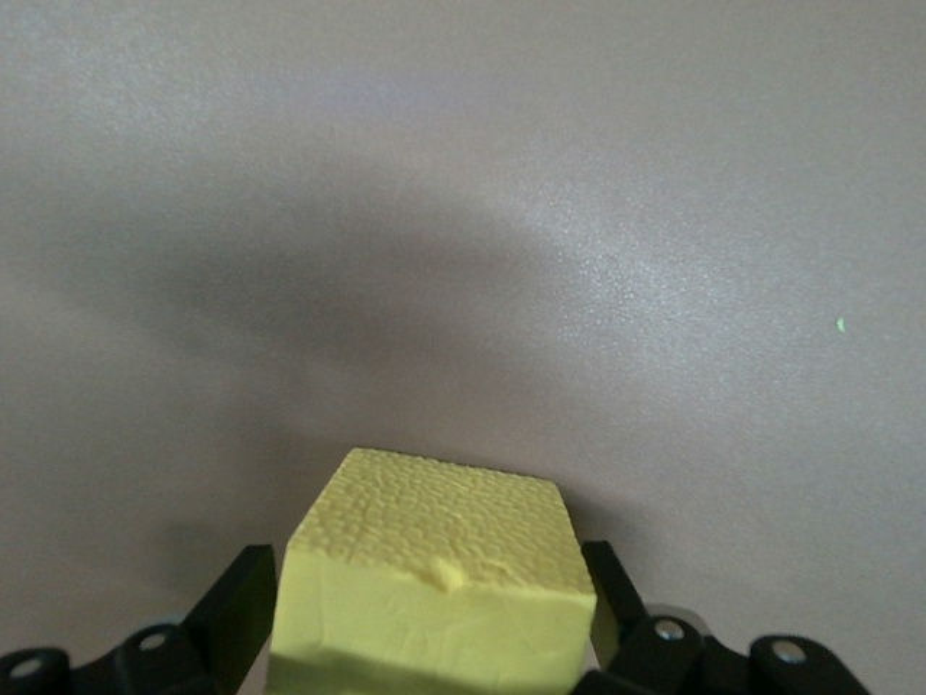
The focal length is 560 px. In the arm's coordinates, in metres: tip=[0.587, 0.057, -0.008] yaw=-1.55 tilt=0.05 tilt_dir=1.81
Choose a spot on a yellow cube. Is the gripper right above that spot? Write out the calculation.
Yellow cube: at (436, 578)
Where the gripper would land: (429, 553)
Error right in the image ≈ 0.008 m
Error up in the image ≈ 0.026 m, ignoring height (the point only appears below the landing spot because of the viewpoint)
Image right, in the arm's axes = (cos(yaw), sin(yaw)) = (cos(-1.55), sin(-1.55)) = (0.021, -1.000)
Image up, in the arm's axes = (-sin(yaw), cos(yaw)) = (1.000, 0.021)
Move = error right × image right + error up × image up = 0.008 × (0.021, -1.000) + 0.026 × (1.000, 0.021) = (0.026, -0.007) m
Target = tip + move = (0.587, 0.057) + (0.026, -0.007) = (0.613, 0.050) m
Distance to move = √(0.026² + (-0.007)²) = 0.027 m
Lined up (within 0.02 m)? 0.027 ≥ 0.02, so no
